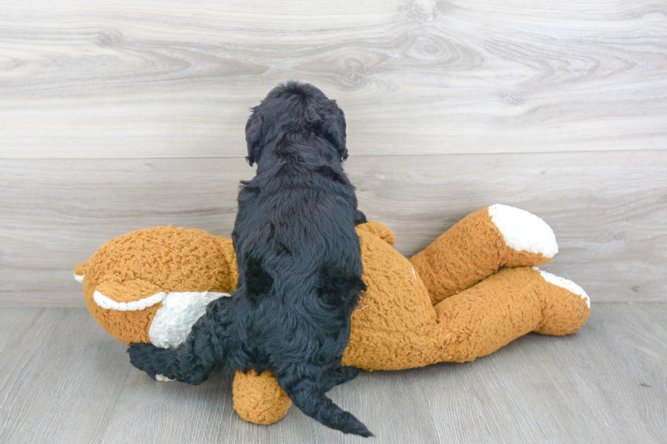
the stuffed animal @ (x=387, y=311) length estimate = 21.7 inches
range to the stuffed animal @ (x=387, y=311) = 32.4 inches
